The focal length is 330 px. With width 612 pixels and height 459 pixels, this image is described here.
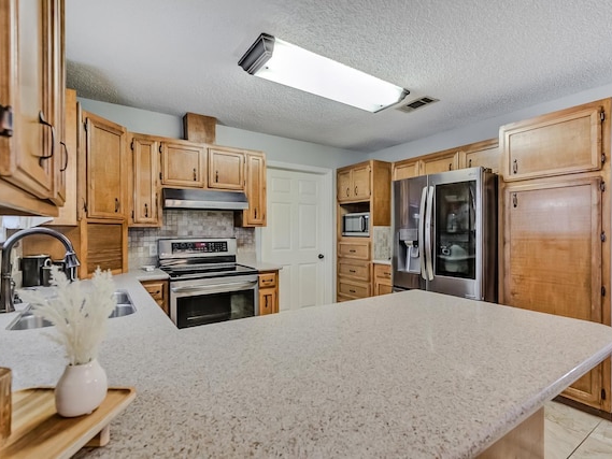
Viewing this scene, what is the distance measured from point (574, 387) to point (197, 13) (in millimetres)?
3422

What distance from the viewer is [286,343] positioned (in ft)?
3.38

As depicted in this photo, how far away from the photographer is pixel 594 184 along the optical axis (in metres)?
2.14

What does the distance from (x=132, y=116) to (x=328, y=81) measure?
6.57 ft

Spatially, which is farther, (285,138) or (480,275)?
(285,138)

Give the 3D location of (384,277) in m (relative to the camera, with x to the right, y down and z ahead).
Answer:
(0.93, 0.57, 3.83)

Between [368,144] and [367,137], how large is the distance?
1.23 feet

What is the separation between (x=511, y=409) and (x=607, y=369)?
2224 millimetres

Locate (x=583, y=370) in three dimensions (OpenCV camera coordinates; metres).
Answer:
(0.74, 0.38, 0.86)

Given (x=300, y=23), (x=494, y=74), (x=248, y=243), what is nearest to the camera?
(x=300, y=23)

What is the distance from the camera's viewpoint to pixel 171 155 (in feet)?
10.4

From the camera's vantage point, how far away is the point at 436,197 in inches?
123

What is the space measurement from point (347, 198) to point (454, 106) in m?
1.75

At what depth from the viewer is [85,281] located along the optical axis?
236 centimetres

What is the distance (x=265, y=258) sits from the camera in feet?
13.2

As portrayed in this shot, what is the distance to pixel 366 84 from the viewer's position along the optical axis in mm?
2517

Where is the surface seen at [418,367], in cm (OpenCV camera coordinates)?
(30, 36, 85)

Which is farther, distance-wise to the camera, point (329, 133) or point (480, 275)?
point (329, 133)

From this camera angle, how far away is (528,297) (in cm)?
251

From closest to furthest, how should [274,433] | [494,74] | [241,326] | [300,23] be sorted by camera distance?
[274,433] < [241,326] < [300,23] < [494,74]

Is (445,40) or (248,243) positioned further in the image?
(248,243)

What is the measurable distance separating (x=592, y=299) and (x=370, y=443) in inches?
96.3

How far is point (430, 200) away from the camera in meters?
3.15
